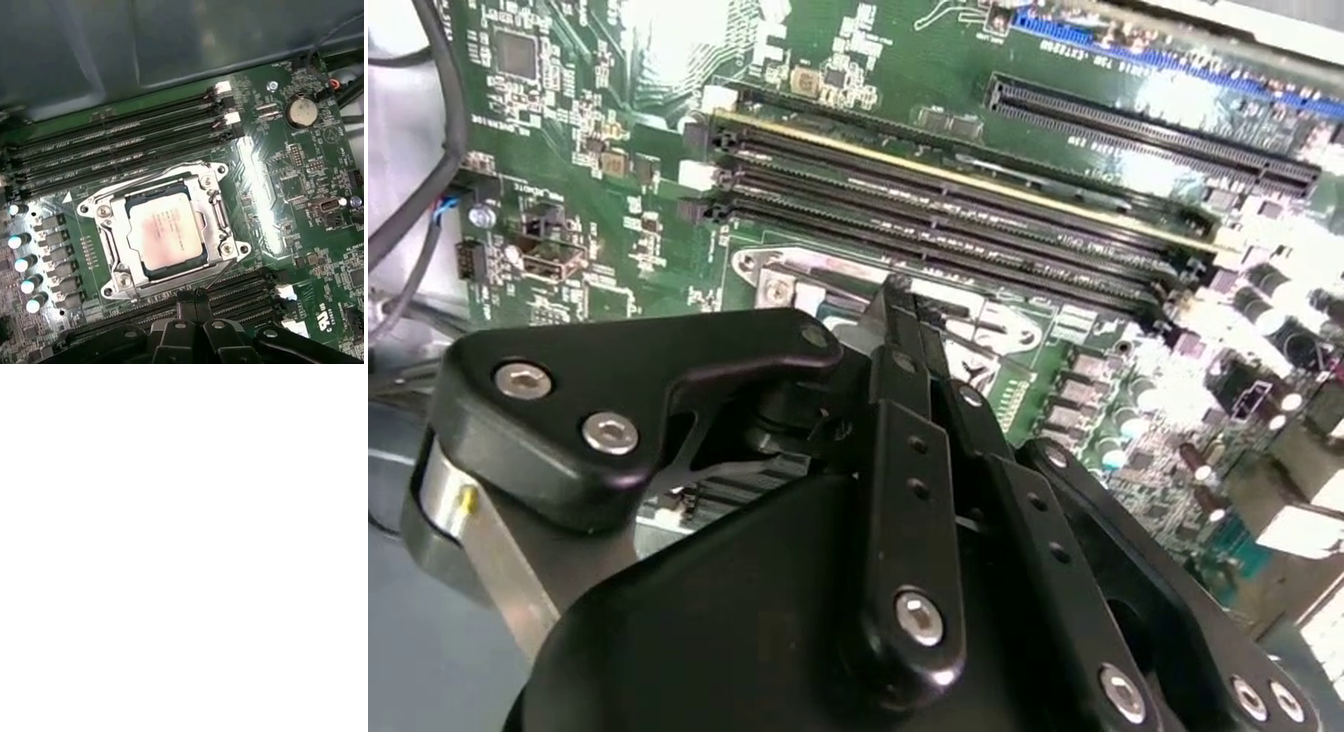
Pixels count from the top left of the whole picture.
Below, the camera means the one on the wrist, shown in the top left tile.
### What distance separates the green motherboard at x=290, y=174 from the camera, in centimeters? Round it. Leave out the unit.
21

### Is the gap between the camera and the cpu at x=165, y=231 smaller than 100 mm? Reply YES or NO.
NO

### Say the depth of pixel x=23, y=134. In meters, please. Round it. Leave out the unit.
0.19

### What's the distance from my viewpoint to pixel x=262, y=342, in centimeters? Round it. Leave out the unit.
10

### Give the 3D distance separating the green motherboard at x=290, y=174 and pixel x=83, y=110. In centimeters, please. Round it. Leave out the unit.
15

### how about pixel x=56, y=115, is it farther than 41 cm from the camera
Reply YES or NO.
NO

